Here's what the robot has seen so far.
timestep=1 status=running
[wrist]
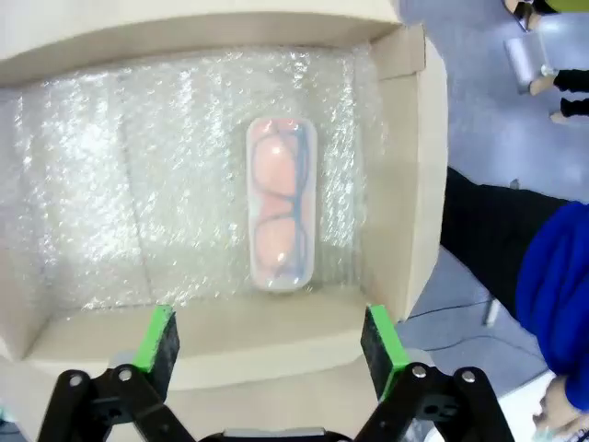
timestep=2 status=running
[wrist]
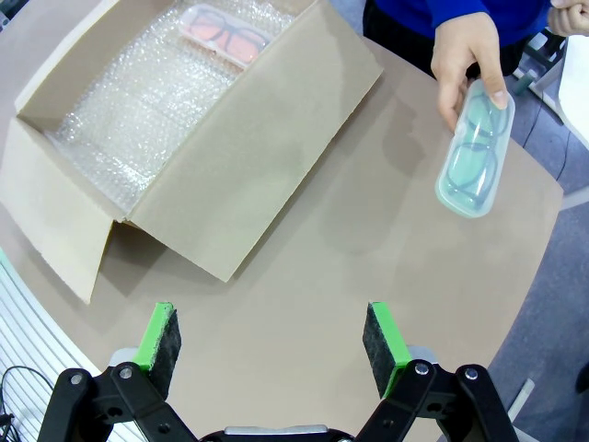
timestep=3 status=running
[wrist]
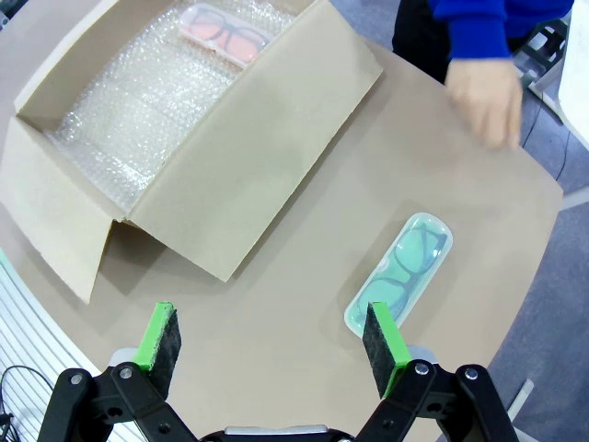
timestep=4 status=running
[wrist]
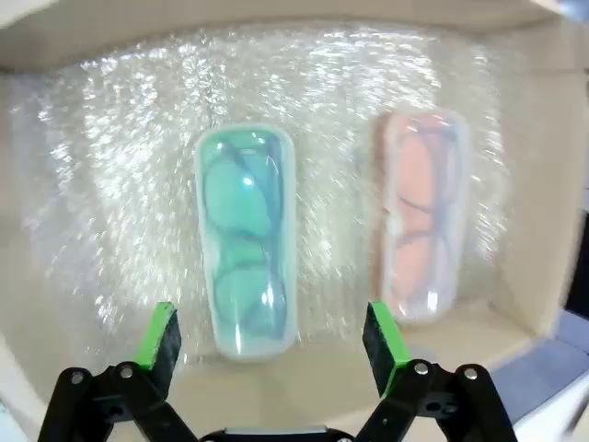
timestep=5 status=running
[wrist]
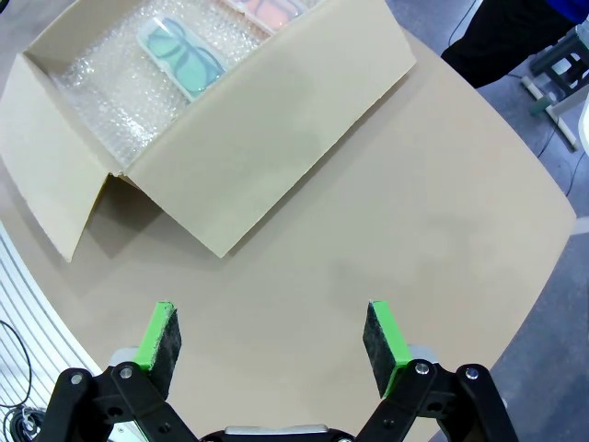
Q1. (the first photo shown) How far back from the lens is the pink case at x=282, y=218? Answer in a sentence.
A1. The camera sees the pink case at x=282, y=218 at a depth of 29.1 centimetres.

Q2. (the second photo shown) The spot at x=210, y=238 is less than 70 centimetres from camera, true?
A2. yes

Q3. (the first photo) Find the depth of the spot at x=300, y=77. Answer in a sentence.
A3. The camera sees the spot at x=300, y=77 at a depth of 27.5 centimetres.

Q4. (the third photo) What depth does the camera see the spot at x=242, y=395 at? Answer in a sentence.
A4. From the look of it, the spot at x=242, y=395 is 35.0 centimetres from the camera.

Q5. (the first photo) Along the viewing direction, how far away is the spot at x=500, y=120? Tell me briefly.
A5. The camera depth at the spot at x=500, y=120 is 137.1 centimetres.

